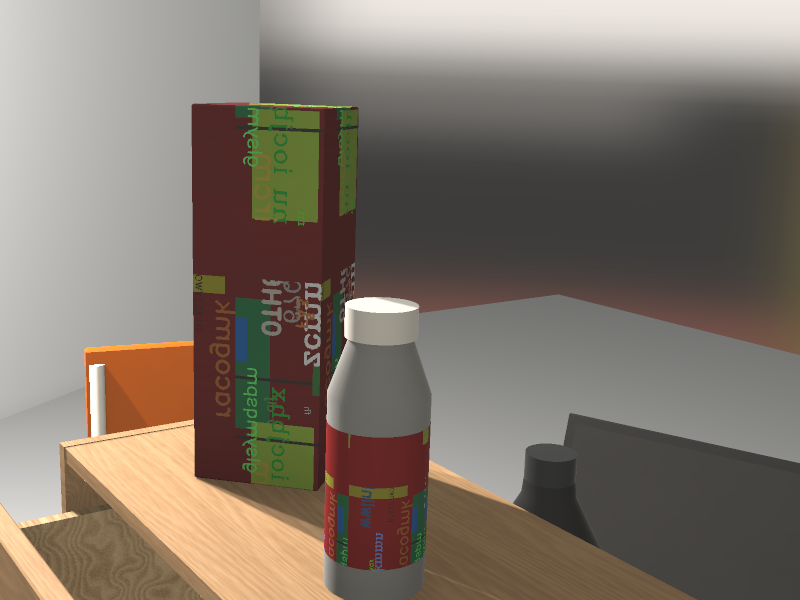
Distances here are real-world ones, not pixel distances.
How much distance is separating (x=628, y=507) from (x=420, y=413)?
0.59 metres

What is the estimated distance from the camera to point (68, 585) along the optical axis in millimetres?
577

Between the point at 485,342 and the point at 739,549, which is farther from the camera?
the point at 485,342

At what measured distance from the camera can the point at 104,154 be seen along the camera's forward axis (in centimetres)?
445.9

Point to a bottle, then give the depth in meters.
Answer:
[377, 455], 0.400 meters

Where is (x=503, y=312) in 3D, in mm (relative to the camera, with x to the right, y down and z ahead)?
(643, 78, 6297)

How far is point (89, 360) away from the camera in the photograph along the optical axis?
1.92 metres

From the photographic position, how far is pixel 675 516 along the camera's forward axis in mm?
917

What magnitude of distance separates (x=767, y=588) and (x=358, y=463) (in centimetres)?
59.9

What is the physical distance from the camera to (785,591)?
2.820ft

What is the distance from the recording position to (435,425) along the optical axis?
4.16 meters

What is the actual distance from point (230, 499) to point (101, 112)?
418.4cm

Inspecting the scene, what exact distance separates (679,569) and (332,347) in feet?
1.71

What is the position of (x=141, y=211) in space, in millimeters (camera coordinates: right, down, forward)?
(-1212, -415, 4751)

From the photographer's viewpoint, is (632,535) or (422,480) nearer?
(422,480)

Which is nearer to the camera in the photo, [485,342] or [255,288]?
[255,288]

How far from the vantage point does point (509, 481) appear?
3590 millimetres

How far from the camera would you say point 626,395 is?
465.8 centimetres
